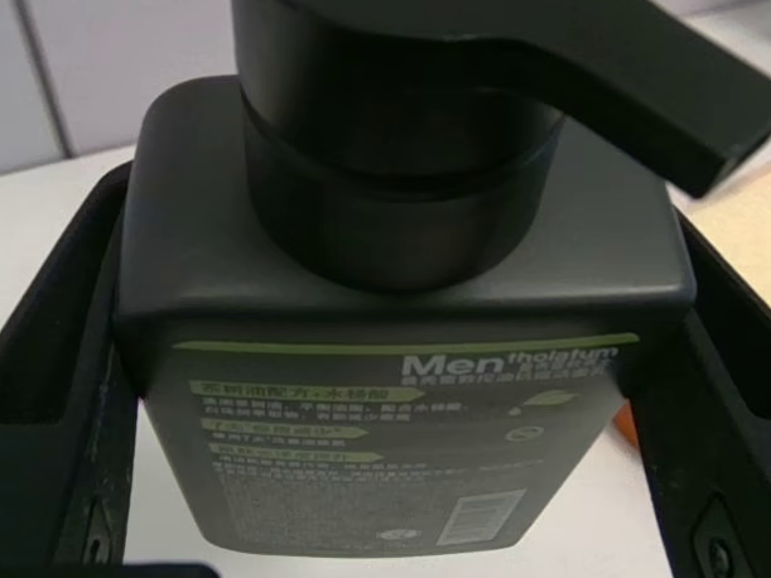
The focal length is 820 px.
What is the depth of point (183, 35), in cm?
34.1
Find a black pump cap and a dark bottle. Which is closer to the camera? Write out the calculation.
Black pump cap: at (444, 15), depth: about 6.2 cm
Dark bottle: at (405, 284), depth: about 8.5 cm
Depths: 6.2 < 8.5
Closer to the camera: black pump cap
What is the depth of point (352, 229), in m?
0.08
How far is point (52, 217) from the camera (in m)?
0.35
